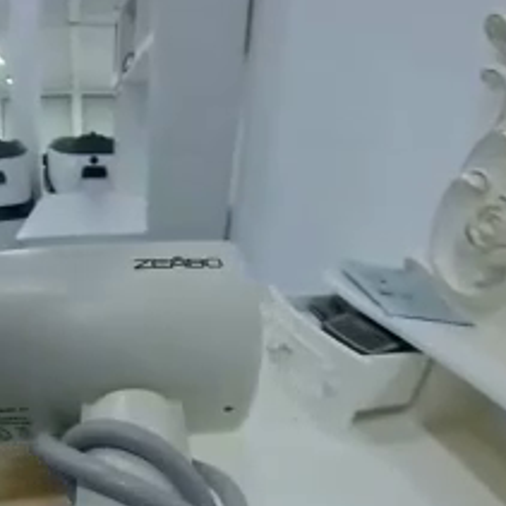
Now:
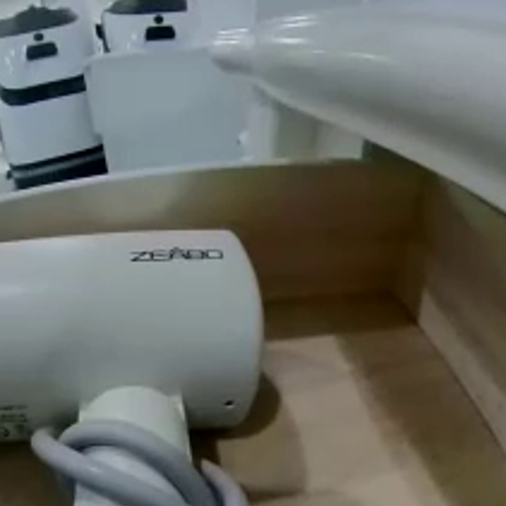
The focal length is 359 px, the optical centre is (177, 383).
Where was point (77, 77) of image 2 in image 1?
[21, 205]
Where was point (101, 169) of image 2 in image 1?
hidden
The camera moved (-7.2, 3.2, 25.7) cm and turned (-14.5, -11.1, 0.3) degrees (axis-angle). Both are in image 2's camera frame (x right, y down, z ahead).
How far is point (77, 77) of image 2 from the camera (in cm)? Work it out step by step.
Same point in image 1: (21, 205)
Lens distortion: too large to triangulate
Depth ~ 151.2 cm
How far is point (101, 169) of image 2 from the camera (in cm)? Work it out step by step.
Same point in image 1: hidden, so can't triangulate
Depth ~ 181.5 cm
